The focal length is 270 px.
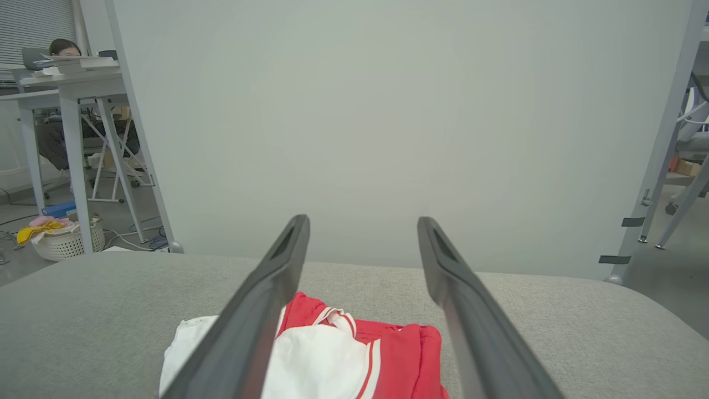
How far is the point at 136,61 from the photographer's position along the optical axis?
0.66 metres

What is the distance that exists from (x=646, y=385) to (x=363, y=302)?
0.978 ft

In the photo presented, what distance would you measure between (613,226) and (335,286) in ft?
2.00

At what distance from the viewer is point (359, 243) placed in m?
0.70

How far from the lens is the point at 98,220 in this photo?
1270 millimetres

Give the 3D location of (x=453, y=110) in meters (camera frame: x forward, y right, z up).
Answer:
(0.552, 0.204, 0.179)

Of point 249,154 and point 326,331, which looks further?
point 249,154

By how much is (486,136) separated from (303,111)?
1.296ft

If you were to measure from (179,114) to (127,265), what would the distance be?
390 mm

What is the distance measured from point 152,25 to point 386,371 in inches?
33.14

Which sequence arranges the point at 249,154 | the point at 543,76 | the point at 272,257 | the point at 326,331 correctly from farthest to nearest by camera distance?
1. the point at 249,154
2. the point at 543,76
3. the point at 326,331
4. the point at 272,257

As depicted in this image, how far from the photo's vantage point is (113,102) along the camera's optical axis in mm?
1279

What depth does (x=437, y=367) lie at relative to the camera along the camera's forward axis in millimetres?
234

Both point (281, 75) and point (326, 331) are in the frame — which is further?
point (281, 75)

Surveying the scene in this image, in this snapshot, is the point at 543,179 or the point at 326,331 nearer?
the point at 326,331

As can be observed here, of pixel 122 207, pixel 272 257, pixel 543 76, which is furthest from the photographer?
pixel 122 207

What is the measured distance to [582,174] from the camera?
0.54 m

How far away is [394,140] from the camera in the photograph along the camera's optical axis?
59.7 cm

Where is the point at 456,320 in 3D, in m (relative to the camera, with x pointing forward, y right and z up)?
(0.070, 0.027, -0.032)

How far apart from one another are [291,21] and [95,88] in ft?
2.77

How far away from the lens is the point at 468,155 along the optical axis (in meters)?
0.58

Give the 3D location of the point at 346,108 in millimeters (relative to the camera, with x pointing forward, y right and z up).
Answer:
(595, -15, 194)

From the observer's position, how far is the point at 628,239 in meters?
0.57
